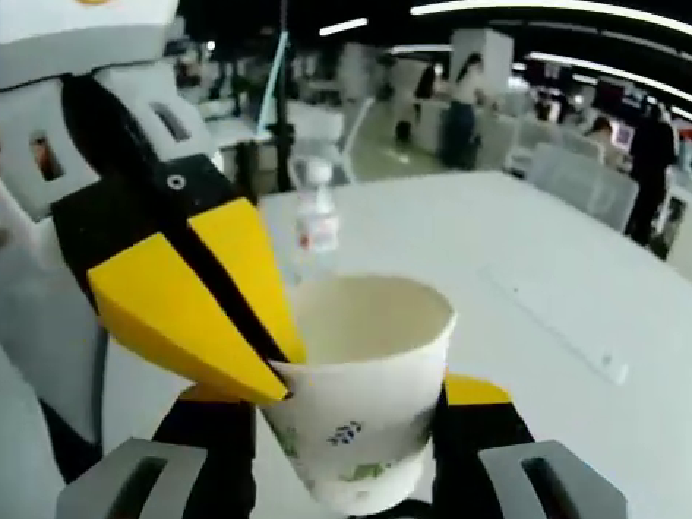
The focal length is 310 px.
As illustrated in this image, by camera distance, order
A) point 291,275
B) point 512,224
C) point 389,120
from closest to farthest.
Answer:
point 291,275 < point 512,224 < point 389,120

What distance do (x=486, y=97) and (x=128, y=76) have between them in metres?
3.84

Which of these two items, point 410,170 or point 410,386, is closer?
point 410,386

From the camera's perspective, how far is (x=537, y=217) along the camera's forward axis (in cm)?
70.9

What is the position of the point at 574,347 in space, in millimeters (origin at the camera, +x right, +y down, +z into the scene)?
(323, 131, 340)

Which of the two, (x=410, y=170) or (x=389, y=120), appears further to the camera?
(x=389, y=120)

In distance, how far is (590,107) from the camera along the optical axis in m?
2.13

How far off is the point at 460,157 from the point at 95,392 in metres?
3.84

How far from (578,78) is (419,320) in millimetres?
3775

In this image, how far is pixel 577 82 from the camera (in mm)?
2193

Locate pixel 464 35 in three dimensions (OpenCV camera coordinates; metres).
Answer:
(1.674, -3.039, 3.221)

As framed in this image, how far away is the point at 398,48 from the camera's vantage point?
3934 mm

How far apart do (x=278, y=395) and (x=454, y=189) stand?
0.86 meters

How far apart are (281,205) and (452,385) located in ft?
2.08

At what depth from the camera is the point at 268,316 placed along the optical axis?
0.07 metres

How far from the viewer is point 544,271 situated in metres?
0.50

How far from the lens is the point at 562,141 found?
203.9 cm

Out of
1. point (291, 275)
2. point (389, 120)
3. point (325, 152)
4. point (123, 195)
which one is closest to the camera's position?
point (123, 195)

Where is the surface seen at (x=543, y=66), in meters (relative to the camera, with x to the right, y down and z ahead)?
(2.282, -2.131, 2.477)

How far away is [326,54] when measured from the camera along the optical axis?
4035 mm

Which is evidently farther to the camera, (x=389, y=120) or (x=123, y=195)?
(x=389, y=120)

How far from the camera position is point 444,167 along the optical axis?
3.61 metres

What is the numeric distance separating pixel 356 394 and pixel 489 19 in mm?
4807
